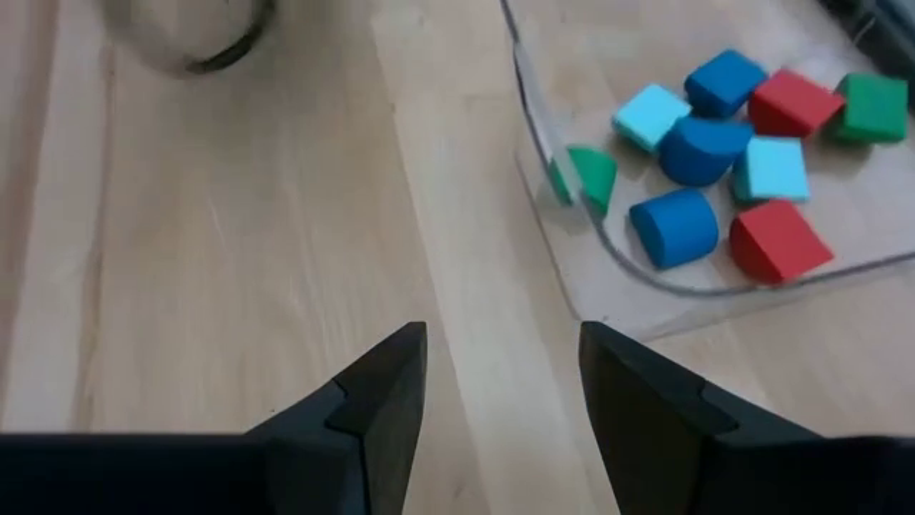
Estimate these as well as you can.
Quick one: in the image, is the red block located at <779, 249> down or up from the blue cylinder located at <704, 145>?

Down

Which lateral direction increases the gripper's distance from the blue cylinder?

Left

To widen the gripper's gap from the blue block located at <672, 219>, is a move to the left or to the right needed?

Left

With the gripper fixed, is moving the red block located at <779, 249> to the right what it would take to align them? (Y/N)

N

Would going 7 cm forward take the gripper's fingertips beyond the red block located at <779, 249>? (Y/N)

N

